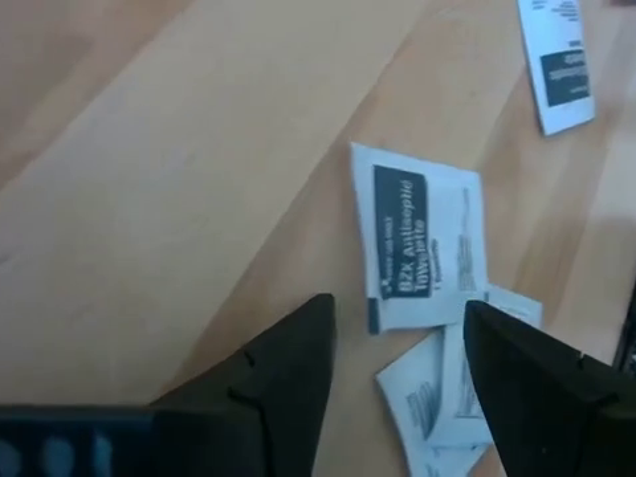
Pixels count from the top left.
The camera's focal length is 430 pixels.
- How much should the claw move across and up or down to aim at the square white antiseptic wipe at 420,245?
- right: 9 millimeters, then up: 12 millimeters
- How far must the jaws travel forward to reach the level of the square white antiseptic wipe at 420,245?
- approx. 21 millimeters
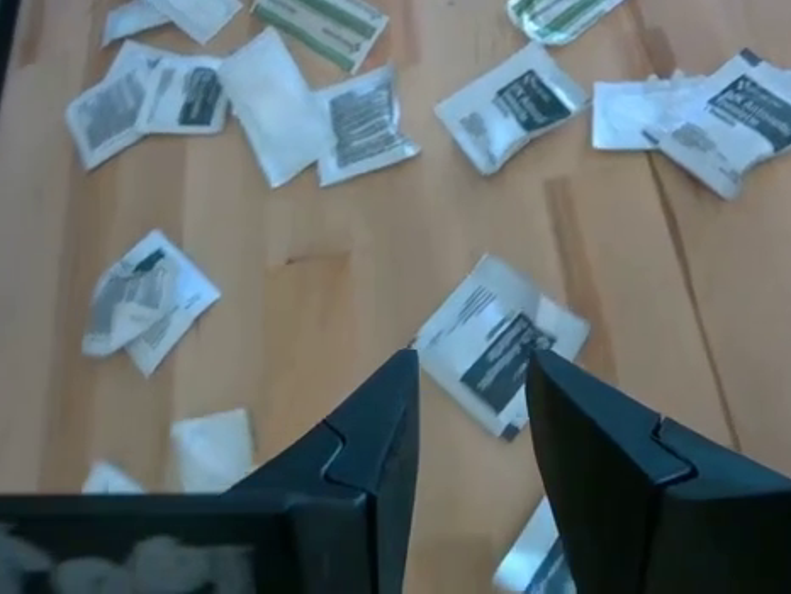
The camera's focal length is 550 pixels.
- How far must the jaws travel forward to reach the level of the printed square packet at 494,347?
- approx. 100 millimeters
